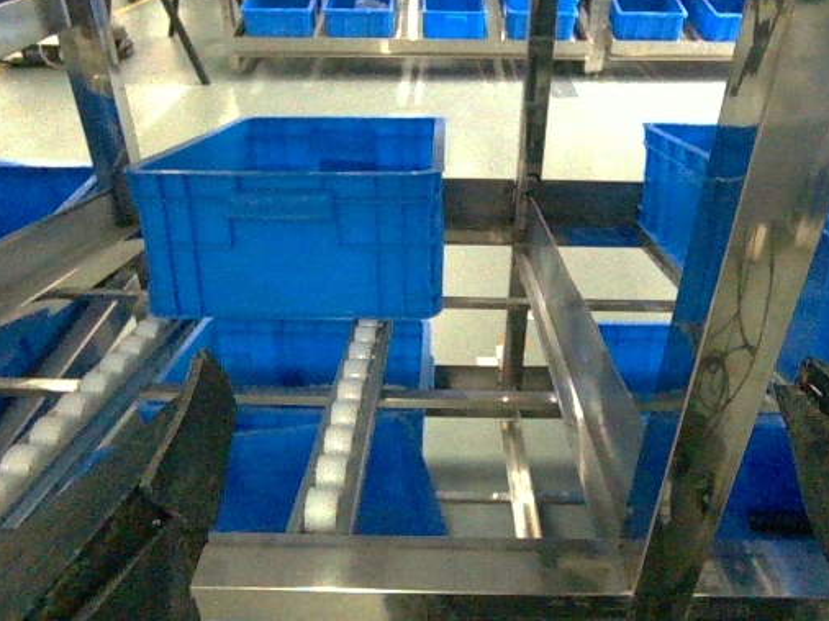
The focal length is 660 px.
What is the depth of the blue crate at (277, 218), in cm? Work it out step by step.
Physical span ≈ 30.7 cm
Endpoints: (141, 218), (443, 218)
Span in the image = 443 - 141 = 302 px
Depth = focal length * physical span / span in the image = 660 * 30.7 / 302 = 67.1 cm
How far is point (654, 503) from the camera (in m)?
0.360
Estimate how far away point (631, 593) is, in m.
0.396
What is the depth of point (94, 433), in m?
0.565
